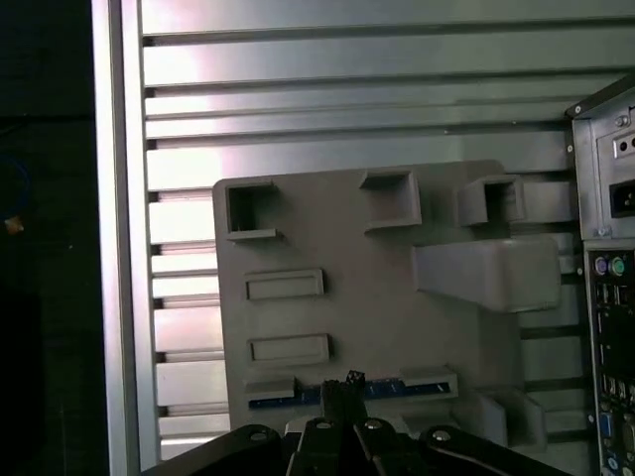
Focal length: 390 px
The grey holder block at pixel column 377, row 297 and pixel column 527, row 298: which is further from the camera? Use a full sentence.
Looking at the grey holder block at pixel column 377, row 297 and pixel column 527, row 298, the one further back is the grey holder block at pixel column 377, row 297.
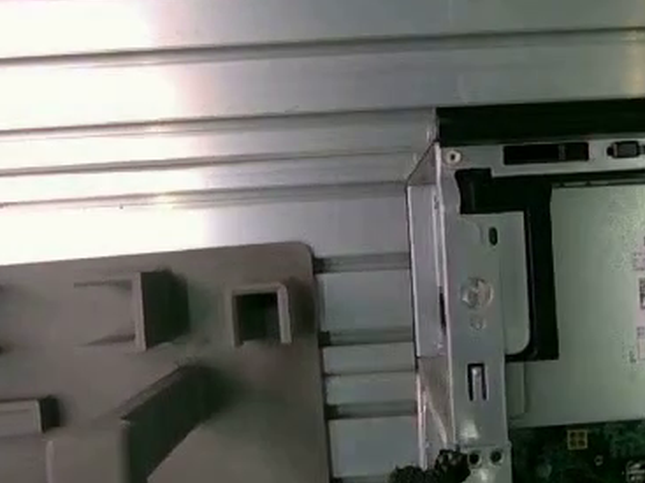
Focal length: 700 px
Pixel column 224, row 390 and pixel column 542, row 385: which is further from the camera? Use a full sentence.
Looking at pixel column 224, row 390 and pixel column 542, row 385, the one further back is pixel column 224, row 390.
